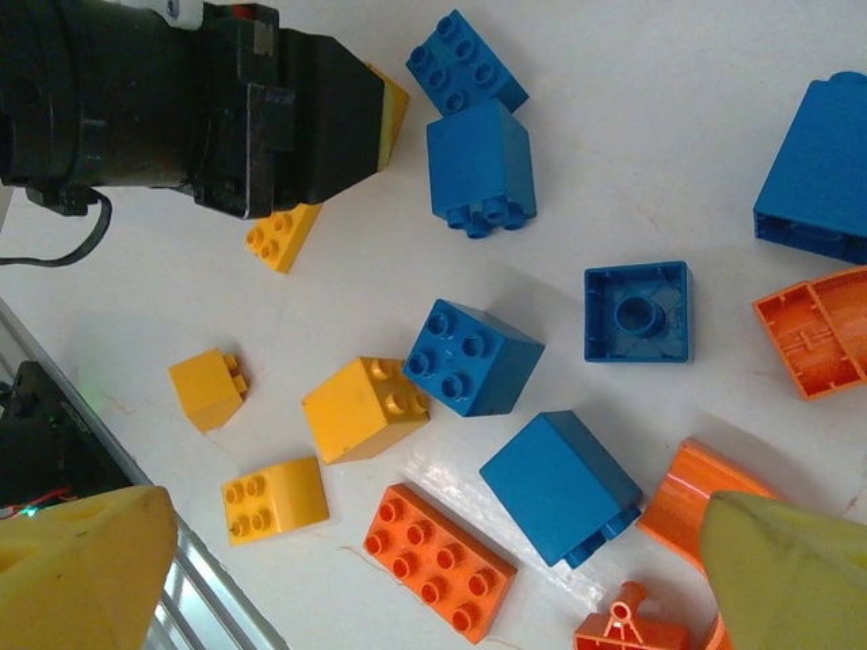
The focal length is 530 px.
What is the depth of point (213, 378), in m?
0.290
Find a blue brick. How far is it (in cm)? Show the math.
Location: (561, 486)
Edge pixels: (515, 436), (605, 539)
Span in pixels = sqrt((605 - 515)**2 + (539 - 436)**2) = 137 px
True span ~ 4.6 cm
Depth = focal length * true span / span in pixels = 530 * 4.6 / 137 = 17.8 cm
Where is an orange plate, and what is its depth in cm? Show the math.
Location: (458, 576)
Edge pixels: (376, 515), (498, 609)
Span in pixels = sqrt((498 - 376)**2 + (609 - 515)**2) = 154 px
True span ~ 6.1 cm
Depth = focal length * true span / span in pixels = 530 * 6.1 / 154 = 21.0 cm
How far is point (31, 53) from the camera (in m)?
0.137
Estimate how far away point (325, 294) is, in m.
0.276
